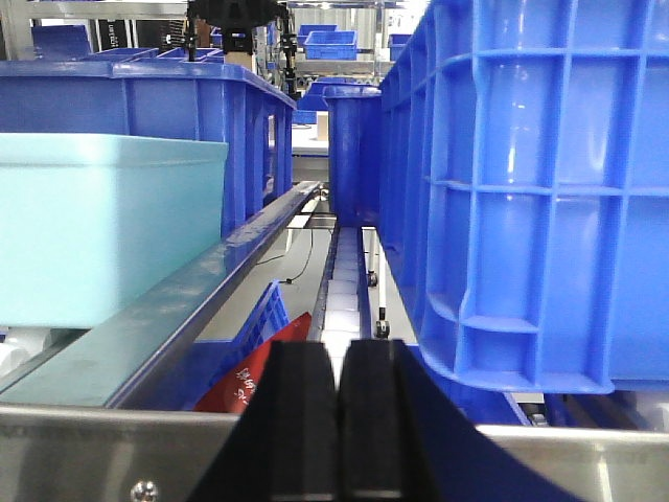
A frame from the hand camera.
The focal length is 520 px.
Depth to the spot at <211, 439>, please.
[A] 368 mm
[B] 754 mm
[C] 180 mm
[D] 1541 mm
C
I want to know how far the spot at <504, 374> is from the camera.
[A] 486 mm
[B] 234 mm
B
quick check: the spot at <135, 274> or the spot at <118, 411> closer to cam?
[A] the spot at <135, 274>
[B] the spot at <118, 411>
B
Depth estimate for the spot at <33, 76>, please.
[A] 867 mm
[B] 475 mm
B
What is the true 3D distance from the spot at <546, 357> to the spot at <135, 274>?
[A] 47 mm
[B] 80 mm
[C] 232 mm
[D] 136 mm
C
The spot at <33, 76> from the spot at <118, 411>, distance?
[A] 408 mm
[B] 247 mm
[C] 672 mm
A
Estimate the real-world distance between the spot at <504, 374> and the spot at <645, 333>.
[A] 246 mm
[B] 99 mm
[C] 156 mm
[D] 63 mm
D
